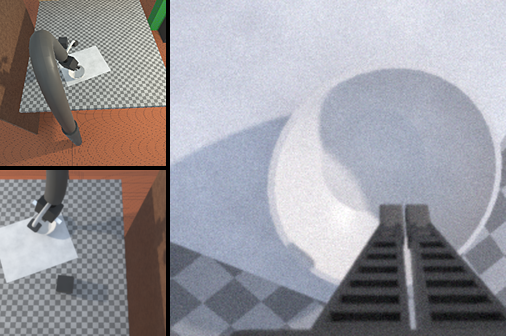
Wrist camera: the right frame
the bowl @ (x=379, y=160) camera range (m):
0.200
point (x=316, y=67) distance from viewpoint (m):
0.183
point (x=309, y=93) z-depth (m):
0.187
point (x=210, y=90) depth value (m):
0.180
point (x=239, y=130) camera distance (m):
0.188
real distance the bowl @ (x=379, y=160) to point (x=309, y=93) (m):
0.051
